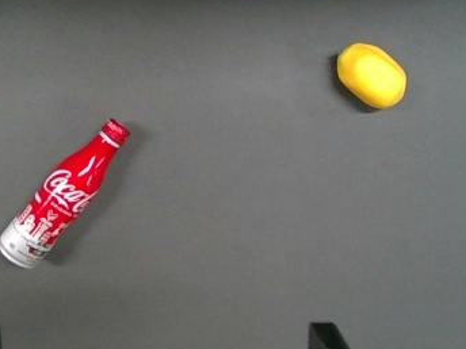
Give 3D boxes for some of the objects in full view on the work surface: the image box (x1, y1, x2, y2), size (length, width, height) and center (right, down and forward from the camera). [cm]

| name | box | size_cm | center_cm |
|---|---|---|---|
| yellow lemon | [337, 43, 406, 108] | [8.0, 5.4, 4.3] | [15.1, -11.1, 59.5] |

